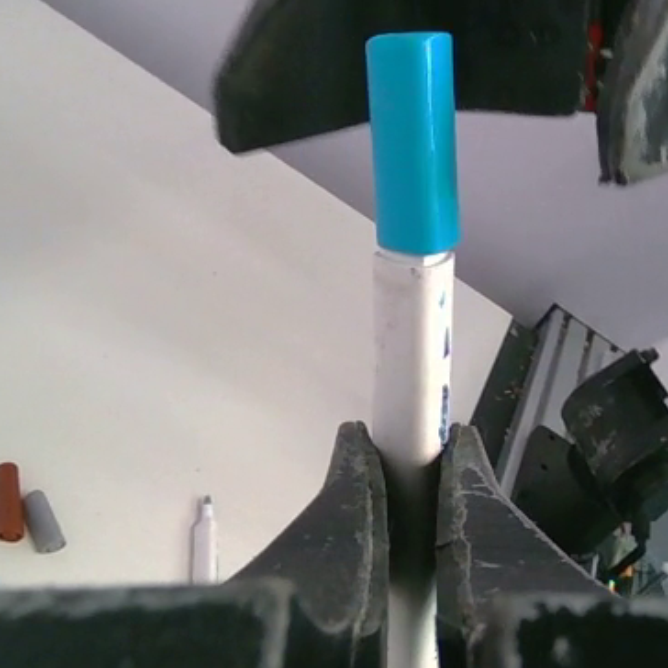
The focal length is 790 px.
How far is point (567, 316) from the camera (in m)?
0.824
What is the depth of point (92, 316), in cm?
50.3
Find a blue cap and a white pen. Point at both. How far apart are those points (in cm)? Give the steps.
Blue cap: pixel (410, 77), depth ≈ 10.4 cm
White pen: pixel (204, 529), depth ≈ 42.7 cm
Difference across the image ≈ 17.9 cm
Depth difference = 42.7 − 10.4 = 32.3 cm
Total distance = √(difference across the image² + depth difference²) = √(17.9² + 32.3²) = 36.9 cm
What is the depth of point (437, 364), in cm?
11.4
